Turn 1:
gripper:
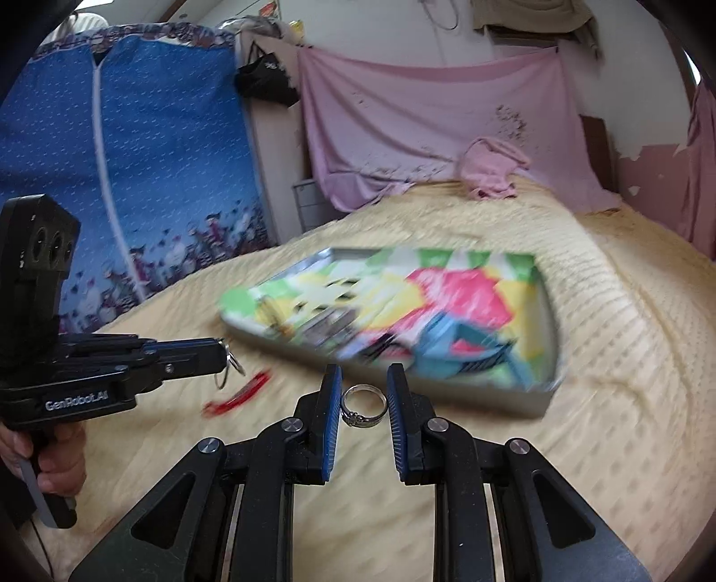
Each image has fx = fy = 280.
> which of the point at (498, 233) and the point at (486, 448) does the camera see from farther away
the point at (498, 233)
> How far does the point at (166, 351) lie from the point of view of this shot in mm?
about 121 millimeters
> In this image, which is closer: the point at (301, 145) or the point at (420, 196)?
the point at (420, 196)
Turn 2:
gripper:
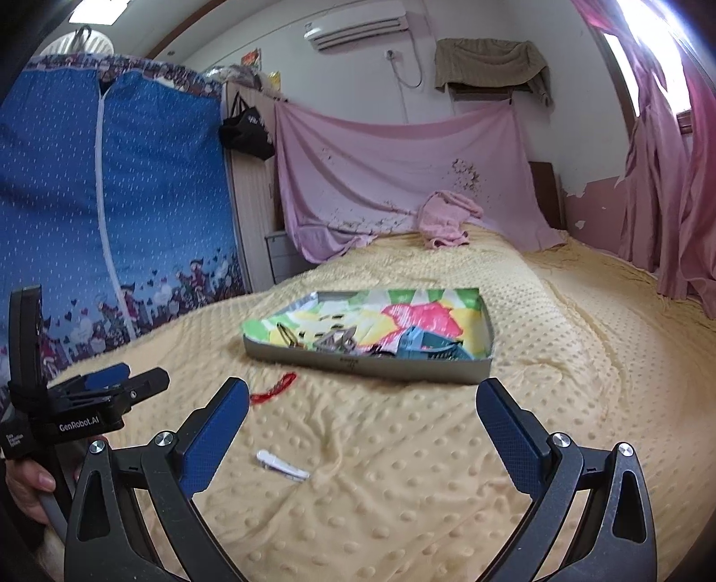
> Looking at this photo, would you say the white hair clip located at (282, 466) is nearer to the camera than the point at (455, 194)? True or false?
true
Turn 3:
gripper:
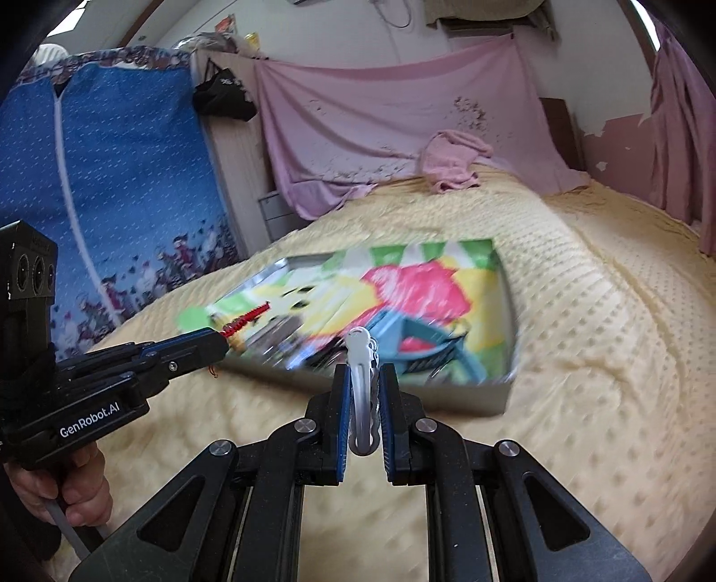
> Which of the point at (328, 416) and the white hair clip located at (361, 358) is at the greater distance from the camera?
the white hair clip located at (361, 358)
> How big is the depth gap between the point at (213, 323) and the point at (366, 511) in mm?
about 214 millimeters
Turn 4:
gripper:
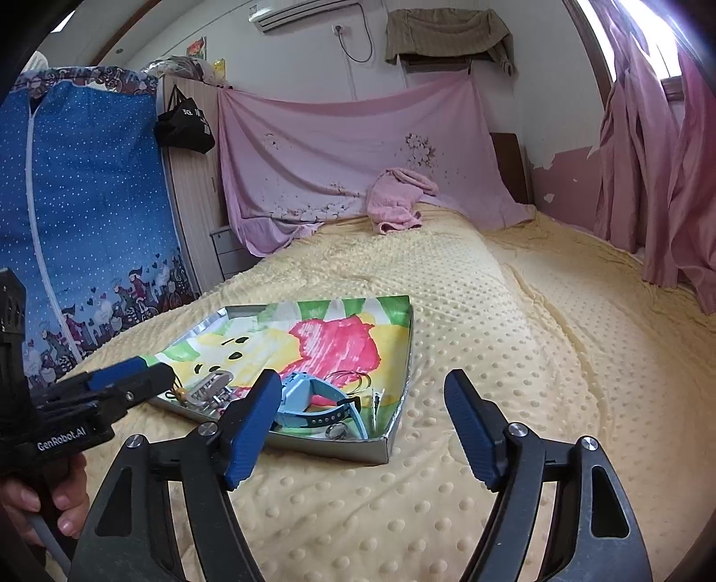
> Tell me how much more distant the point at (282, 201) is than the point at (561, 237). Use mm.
about 551 millimeters
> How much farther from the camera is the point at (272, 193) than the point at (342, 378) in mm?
about 1103 millimeters
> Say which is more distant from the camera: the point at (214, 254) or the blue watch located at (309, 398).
the point at (214, 254)
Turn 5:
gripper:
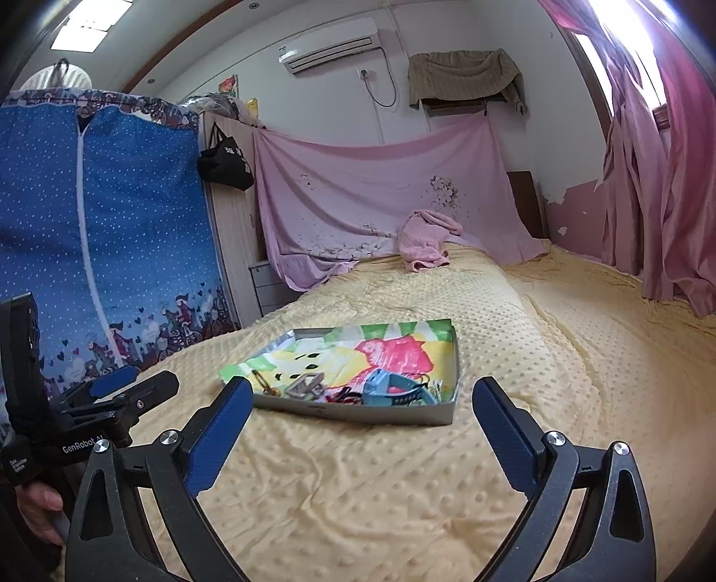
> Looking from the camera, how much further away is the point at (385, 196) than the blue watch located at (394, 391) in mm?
about 1337 millimeters
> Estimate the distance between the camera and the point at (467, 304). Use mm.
about 651 millimeters
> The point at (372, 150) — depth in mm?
about 1679 millimeters
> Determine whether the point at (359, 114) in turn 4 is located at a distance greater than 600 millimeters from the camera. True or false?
true
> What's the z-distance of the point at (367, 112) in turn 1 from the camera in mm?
about 1354 millimeters
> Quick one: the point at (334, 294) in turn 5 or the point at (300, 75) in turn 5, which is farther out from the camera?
the point at (300, 75) in turn 5
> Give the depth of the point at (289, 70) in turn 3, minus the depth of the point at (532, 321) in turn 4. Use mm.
881 millimeters
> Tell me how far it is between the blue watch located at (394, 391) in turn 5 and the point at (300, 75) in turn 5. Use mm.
about 2434 millimeters
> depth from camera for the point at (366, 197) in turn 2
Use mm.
about 1565 millimeters
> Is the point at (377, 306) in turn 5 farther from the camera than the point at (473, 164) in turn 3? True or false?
false
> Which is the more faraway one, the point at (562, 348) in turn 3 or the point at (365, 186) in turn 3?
the point at (365, 186) in turn 3
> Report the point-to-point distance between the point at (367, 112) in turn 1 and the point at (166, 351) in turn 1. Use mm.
about 1696 millimeters
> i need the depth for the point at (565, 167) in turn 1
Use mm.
about 1057 millimeters
